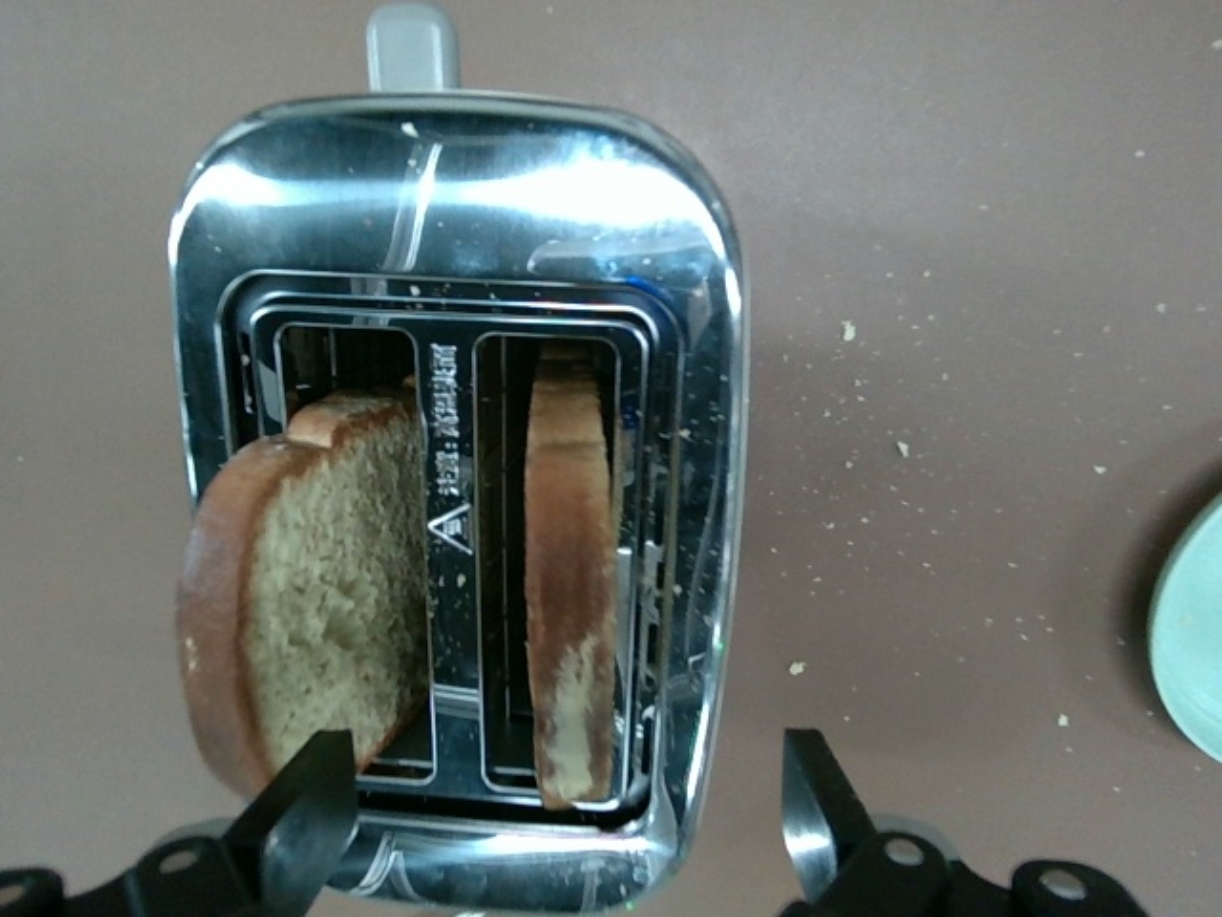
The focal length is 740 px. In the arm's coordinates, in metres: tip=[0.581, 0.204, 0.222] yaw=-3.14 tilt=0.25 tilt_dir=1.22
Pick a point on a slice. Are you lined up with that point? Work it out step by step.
Slice: at (569, 520)
Spot straight below the gripper: (570, 745)
Offset right in the picture ≈ 0.000 m
Offset up in the picture ≈ 0.051 m
Picture right, in the arm's axes = (cos(yaw), sin(yaw)) = (cos(-3.14), sin(-3.14)) = (-1.000, -0.002)
Picture up, in the arm's axes = (-sin(yaw), cos(yaw)) = (0.002, -1.000)
Move = offset right × picture right + offset up × picture up = 0.000 × (-1.000, -0.002) + 0.051 × (0.002, -1.000) = (0.000, -0.051) m
New position = tip + move = (0.581, 0.204) + (0.000, -0.051) = (0.581, 0.153) m
Length of the move = √(0.000² + (-0.051)²) = 0.051 m
Lined up (within 0.02 m)? 0.051 ≥ 0.02, so no
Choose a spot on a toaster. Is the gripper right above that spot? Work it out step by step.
Toaster: at (379, 237)
Spot straight below the gripper: (570, 745)
Offset right in the picture ≈ -0.049 m
Offset up in the picture ≈ 0.108 m
Picture right, in the arm's axes = (cos(yaw), sin(yaw)) = (cos(-3.14), sin(-3.14)) = (-1.000, -0.002)
Picture up, in the arm's axes = (-sin(yaw), cos(yaw)) = (0.002, -1.000)
Move = offset right × picture right + offset up × picture up = -0.049 × (-1.000, -0.002) + 0.108 × (0.002, -1.000) = (0.049, -0.108) m
New position = tip + move = (0.581, 0.204) + (0.049, -0.108) = (0.630, 0.096) m
Length of the move = √(0.049² + (-0.108)²) = 0.119 m
Lined up (within 0.02 m)? 0.119 ≥ 0.02, so no
